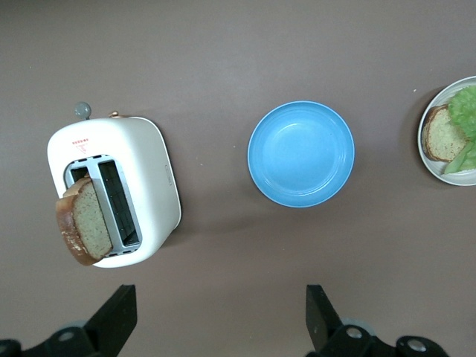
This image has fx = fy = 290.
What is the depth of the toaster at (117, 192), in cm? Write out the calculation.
True span ≈ 21.8 cm
Opposite edges: (96, 118), (137, 262)
Span in the image = √((137 - 96)² + (262 - 118)²) = 150 px
Distance from the camera = focal length · true span / span in the image = 290 · 21.8 / 150 = 42.1 cm
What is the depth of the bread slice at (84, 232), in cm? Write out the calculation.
True span ≈ 10.4 cm
Opposite edges: (70, 187), (94, 262)
Span in the image = √((94 - 70)² + (262 - 187)²) = 79 px
Distance from the camera = focal length · true span / span in the image = 290 · 10.4 / 79 = 38.2 cm
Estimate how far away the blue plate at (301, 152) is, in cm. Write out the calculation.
True span ≈ 19.9 cm
Opposite edges: (301, 101), (301, 207)
Span in the image = 207 - 101 = 106 px
Distance from the camera = focal length · true span / span in the image = 290 · 19.9 / 106 = 54.4 cm
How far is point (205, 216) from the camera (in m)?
0.59
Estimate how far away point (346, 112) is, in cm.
54.4
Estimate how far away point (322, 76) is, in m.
0.53
